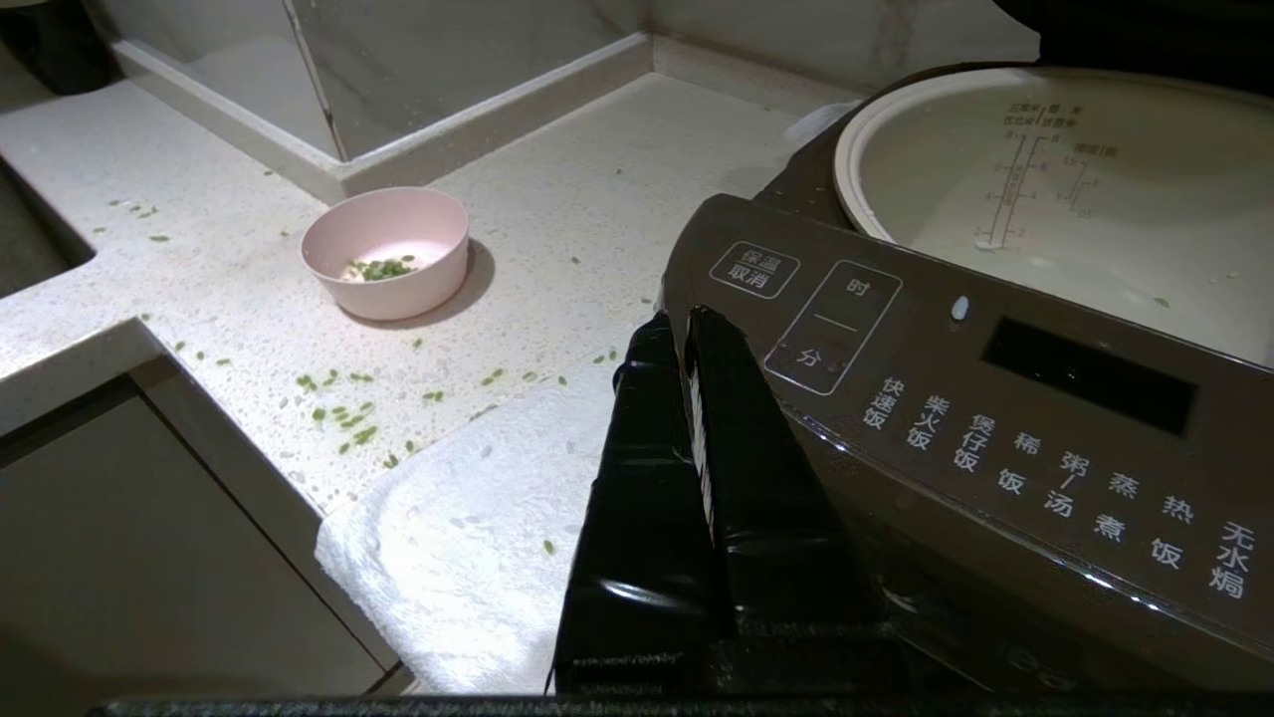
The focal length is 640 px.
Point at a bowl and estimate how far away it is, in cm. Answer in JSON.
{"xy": [400, 225], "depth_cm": 50.7}
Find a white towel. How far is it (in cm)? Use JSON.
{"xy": [440, 561], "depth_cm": 32.4}
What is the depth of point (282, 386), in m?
0.418
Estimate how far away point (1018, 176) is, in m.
0.365
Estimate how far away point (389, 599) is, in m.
0.308
